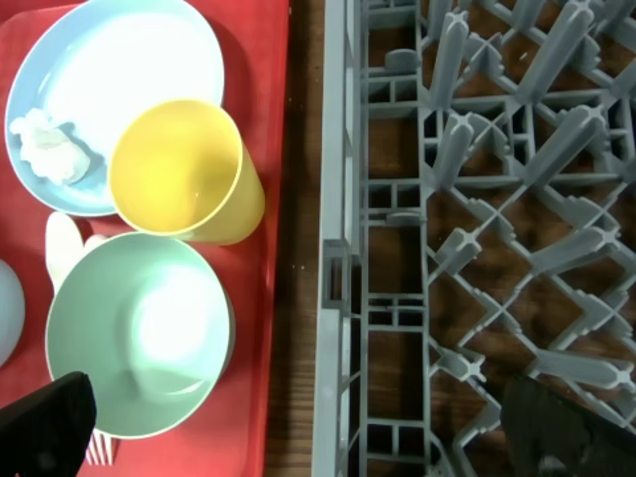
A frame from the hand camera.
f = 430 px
Operator: After trading the spots of the tissue at (58, 160) and the yellow cup at (183, 176), which way would the yellow cup at (183, 176) have moved in the picture, left or right?
Robot: Left.
Operator: A puck slides from the yellow cup at (183, 176) horizontally toward the left border of the image. Will it go over the image's central vertical line?
Robot: No.
Operator: Turning the photo upside down by spinning it 180 degrees, on which side would the tissue at (58, 160) appear, left or right?
Robot: Right.
